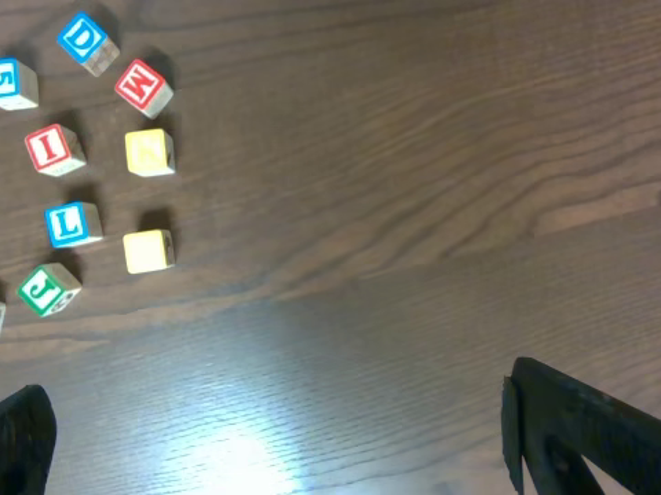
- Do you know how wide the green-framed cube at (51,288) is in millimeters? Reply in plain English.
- I'd say 38mm.
